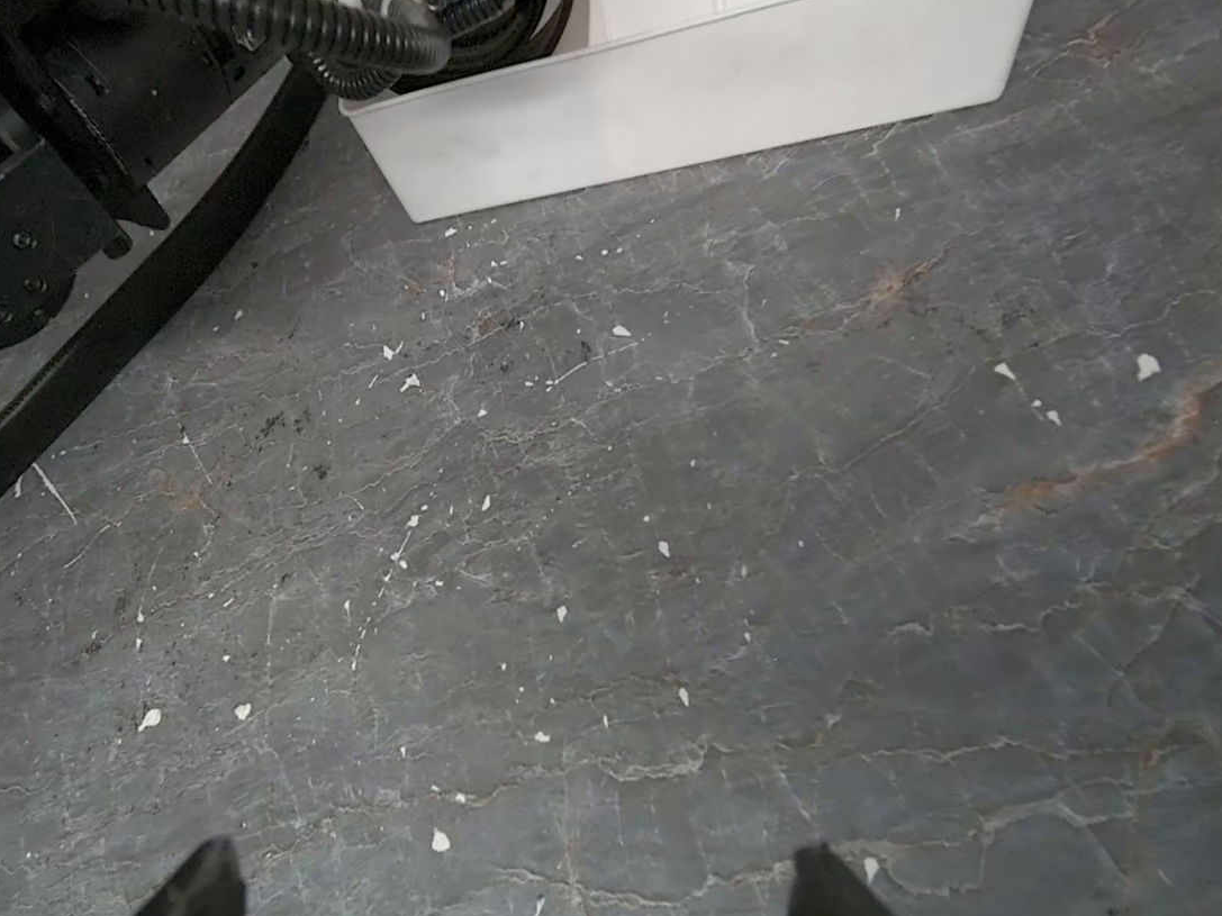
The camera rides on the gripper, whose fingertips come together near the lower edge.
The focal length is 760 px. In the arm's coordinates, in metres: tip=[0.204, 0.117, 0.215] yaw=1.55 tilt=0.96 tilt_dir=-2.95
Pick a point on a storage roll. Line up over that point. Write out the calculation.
Storage roll: pixel (712, 87)
Where the gripper would land: (700, 865)
Error right in the image: about 0.040 m
Error up in the image: about 0.296 m
Image right, in the arm's axes = (cos(yaw), sin(yaw)) = (cos(1.55), sin(1.55)) = (0.021, 1.000)
Image up, in the arm's axes = (-sin(yaw), cos(yaw)) = (-1.000, 0.021)
Move = error right * image right + error up * image up = 0.040 * (0.021, 1.000) + 0.296 * (-1.000, 0.021) = (-0.295, 0.046) m
Goal = tip + move = (0.204, 0.117) + (-0.295, 0.046) = (-0.091, 0.163) m
Length of the move = sqrt((-0.295)^2 + 0.046^2) = 0.299 m
Lined up before the move (within 0.02 m)? 0.299 >= 0.02, so no
